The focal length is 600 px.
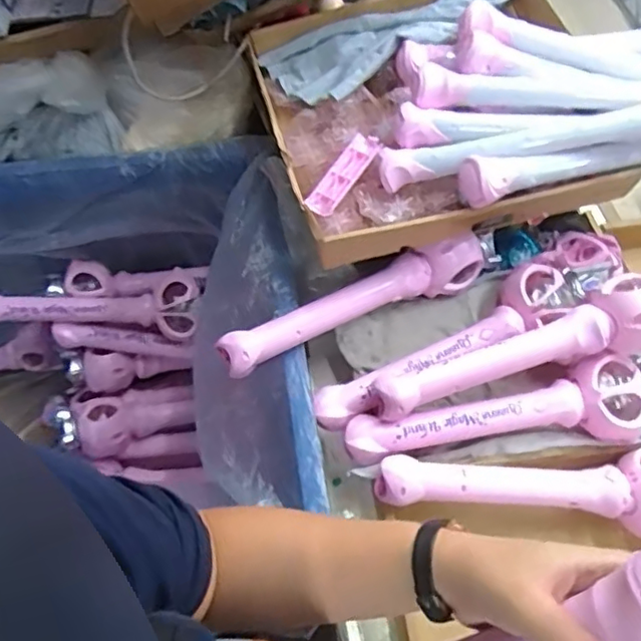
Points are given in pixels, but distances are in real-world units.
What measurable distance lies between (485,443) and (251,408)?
0.263 meters

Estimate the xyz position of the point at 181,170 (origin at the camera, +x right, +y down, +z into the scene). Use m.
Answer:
(-0.192, -0.209, 0.840)

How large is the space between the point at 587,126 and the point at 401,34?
25.6 centimetres

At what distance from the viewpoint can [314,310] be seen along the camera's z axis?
673 millimetres

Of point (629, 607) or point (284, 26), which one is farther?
point (284, 26)

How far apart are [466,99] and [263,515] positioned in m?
0.487

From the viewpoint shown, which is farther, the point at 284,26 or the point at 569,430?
the point at 284,26

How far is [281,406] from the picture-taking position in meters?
0.658

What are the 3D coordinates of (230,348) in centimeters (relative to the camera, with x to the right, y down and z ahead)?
(-9.4, 2.9, 63.9)

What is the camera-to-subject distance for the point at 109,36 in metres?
0.786

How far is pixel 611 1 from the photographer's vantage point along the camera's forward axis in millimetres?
1217

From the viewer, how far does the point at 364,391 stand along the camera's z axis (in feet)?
2.141

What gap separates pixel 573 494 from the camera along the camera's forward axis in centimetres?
60.9

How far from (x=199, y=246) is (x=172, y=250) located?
43mm

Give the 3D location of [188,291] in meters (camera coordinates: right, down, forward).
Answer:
(-0.202, -0.045, 0.936)

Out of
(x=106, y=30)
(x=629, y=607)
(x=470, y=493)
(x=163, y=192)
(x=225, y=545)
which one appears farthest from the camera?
(x=163, y=192)

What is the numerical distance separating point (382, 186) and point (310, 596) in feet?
1.419

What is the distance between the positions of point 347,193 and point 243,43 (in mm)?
315

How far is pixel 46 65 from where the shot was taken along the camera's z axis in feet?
2.621

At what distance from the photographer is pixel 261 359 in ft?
2.140

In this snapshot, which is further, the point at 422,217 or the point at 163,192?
the point at 163,192

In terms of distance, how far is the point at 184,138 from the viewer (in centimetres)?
88.2

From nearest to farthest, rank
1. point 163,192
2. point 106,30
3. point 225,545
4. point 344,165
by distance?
point 225,545 < point 344,165 < point 106,30 < point 163,192
